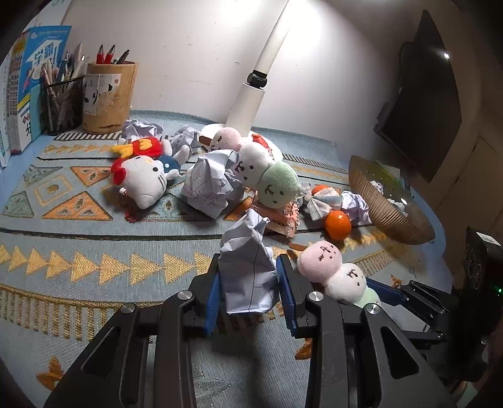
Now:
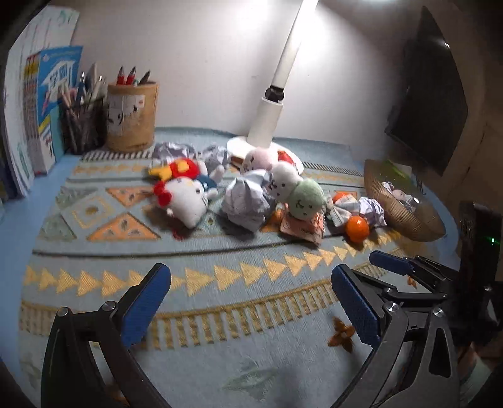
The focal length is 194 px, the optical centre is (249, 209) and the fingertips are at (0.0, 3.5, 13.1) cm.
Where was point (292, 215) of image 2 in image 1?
[261, 203]
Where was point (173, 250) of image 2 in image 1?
[122, 233]
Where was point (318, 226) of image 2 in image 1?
[291, 217]
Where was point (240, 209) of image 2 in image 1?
[199, 191]
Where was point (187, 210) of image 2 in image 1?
[142, 190]
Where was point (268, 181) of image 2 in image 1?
[235, 163]
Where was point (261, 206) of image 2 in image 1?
[222, 187]
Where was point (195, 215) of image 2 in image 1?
[149, 196]
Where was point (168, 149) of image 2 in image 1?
[134, 127]
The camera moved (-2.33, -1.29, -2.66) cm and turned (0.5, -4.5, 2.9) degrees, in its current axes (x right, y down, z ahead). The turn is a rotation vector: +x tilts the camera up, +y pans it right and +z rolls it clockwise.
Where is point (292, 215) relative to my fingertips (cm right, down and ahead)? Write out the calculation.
Same point in image 1: (261, 203)
Lens distortion: small
Without the rotation = (261, 203) rotated by (-0.5, 4.5, -2.9) degrees = (276, 204)
Parallax in x = 276 − 292 = -16 px
Pixels from centre = 276 − 249 = 27 px
Depth = (focal length × move right − pixels from centre × move ahead) / parallax = (194 × (-2.33) − 27 × (-2.66)) / (-16) = (-452.02 − (-71.82)) / (-16) = -380.2 / (-16) = 23.8 cm
Right of the camera = (x − centre x) × depth / focal length = (292 − 249) × 23.8 / 194 = 5.3 cm
Down from the camera = (y − centre y) × depth / focal length = (215 − 209) × 23.8 / 194 = 0.7 cm
From the fingertips = (right, down, depth) − fingertips = (5.3, 0.7, 23.8) − (0.0, 3.5, 13.1) = (5.3, -2.8, 10.7) cm
Between the fingers? no
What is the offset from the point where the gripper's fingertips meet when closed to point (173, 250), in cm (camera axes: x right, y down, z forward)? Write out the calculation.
Same point in image 1: (122, 233)
Lens distortion: too large to triangulate
Estimated depth ≈ 17.6 cm
Right of the camera ≈ -7.4 cm
Down from the camera ≈ 4.0 cm
From the fingertips = (right, down, depth) − fingertips = (-7.4, 4.0, 17.6) − (0.0, 3.5, 13.1) = (-7.4, 0.5, 4.5) cm
Between the fingers? no
